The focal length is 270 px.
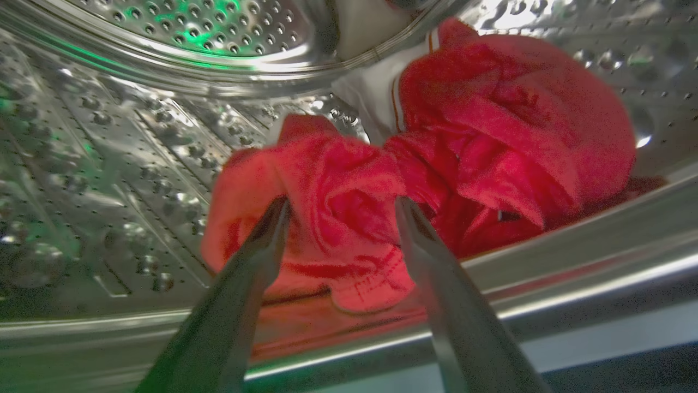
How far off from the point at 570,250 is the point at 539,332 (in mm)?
35

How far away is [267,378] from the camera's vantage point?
101mm

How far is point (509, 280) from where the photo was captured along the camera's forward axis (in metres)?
0.110

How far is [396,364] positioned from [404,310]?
2.0cm

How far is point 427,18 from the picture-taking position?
0.303 meters

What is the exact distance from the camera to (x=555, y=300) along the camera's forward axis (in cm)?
9.8

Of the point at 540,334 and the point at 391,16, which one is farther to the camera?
the point at 391,16

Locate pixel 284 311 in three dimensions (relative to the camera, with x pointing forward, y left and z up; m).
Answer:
(0.119, 0.028, -0.054)

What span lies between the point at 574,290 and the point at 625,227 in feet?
0.108

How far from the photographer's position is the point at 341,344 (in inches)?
4.27

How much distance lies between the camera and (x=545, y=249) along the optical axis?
0.368 ft

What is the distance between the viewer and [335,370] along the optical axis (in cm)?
10.5

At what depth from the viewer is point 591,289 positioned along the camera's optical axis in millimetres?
94

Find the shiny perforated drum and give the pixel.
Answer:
[136,136]

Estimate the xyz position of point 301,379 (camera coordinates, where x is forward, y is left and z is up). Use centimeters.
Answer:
(10.3, 1.8, -7.4)
